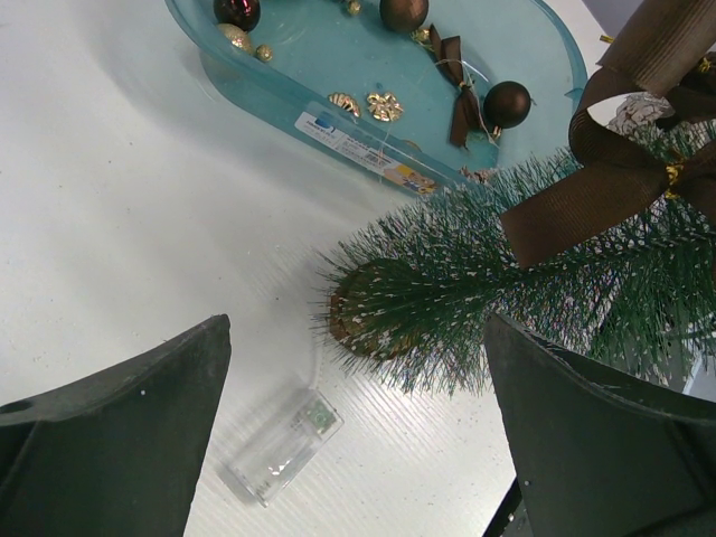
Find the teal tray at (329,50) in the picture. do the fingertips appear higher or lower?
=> Lower
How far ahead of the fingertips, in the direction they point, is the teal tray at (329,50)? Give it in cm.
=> 33.7 centimeters
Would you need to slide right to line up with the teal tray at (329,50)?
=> No
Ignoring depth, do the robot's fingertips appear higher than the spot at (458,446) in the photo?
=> Yes
